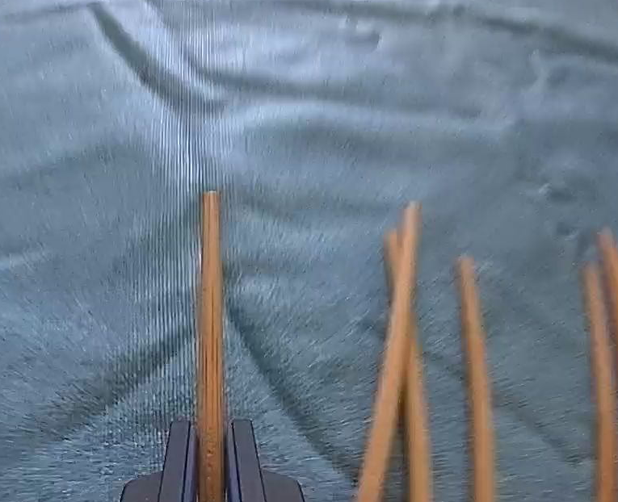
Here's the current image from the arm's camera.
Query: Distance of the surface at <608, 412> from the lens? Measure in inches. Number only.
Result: 6.6
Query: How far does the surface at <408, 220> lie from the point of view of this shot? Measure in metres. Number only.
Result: 0.194
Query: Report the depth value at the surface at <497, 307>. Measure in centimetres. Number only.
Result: 18.3
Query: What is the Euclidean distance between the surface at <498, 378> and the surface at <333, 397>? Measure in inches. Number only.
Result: 2.5
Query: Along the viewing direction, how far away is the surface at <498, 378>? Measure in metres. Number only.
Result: 0.168
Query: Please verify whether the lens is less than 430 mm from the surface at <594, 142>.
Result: Yes.
